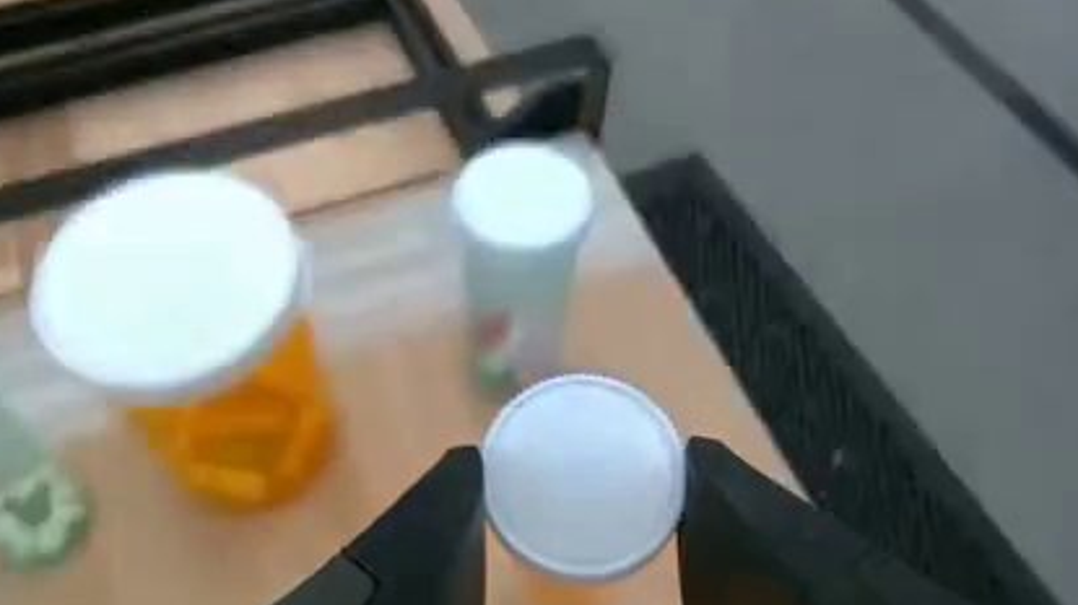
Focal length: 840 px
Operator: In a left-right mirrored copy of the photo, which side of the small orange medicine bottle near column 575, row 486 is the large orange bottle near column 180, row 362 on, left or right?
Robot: Right.
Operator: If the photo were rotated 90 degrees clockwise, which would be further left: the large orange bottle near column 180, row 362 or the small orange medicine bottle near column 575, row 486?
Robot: The small orange medicine bottle.
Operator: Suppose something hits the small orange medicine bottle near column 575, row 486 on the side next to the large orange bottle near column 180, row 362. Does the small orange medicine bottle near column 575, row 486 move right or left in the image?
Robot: Right.
